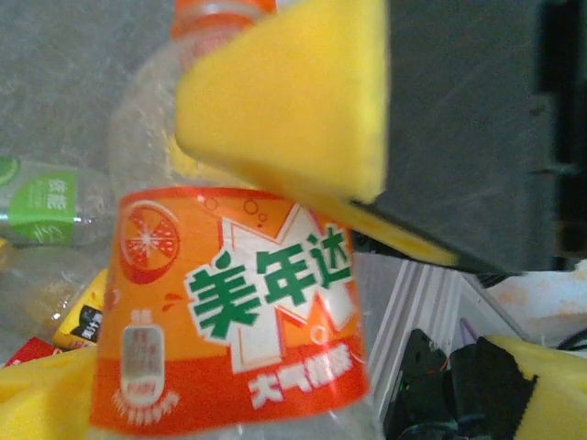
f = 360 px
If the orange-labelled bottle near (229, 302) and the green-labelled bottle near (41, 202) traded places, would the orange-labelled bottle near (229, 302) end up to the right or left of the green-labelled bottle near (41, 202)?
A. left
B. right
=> A
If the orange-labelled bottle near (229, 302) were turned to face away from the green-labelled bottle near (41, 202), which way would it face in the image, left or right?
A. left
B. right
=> B
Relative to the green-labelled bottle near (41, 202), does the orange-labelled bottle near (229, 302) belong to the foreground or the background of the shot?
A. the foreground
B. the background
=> A
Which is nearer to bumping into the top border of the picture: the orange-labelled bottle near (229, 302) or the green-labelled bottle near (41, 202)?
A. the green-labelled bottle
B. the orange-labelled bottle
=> A
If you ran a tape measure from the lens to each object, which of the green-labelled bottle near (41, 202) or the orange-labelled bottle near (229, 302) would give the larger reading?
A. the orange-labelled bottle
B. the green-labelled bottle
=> B
